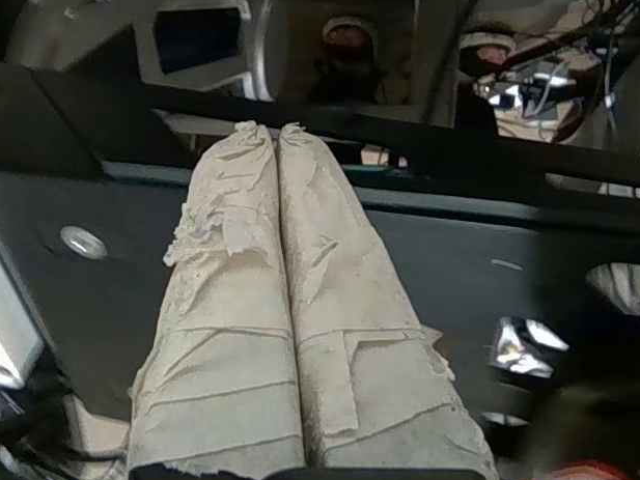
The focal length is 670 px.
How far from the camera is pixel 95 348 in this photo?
0.804ft

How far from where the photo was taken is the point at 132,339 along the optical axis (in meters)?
0.234

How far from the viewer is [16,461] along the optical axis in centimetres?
32.5

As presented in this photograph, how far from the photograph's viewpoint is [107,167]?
0.178 meters

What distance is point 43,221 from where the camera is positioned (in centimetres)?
19.5

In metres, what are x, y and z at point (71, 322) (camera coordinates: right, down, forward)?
(-0.090, 0.030, 0.235)

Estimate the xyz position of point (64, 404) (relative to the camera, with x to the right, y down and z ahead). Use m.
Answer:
(-0.118, 0.077, 0.303)

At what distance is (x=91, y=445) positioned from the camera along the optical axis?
33.3 centimetres

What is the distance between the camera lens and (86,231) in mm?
194

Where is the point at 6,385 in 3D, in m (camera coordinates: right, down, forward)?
(-0.134, 0.063, 0.275)

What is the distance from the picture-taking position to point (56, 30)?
291 millimetres

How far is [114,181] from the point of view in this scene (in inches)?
6.93
